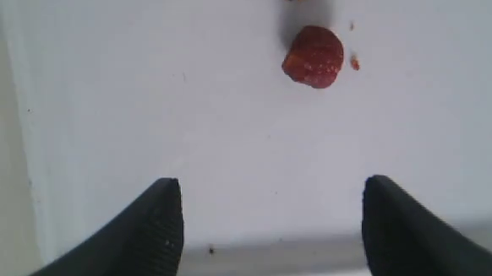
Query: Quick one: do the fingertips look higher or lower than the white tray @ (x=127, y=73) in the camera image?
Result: lower
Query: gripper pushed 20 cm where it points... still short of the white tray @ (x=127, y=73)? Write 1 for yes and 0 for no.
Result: 0
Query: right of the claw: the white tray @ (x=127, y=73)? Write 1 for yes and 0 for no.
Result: 0
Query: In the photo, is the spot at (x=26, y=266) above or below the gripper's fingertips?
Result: below
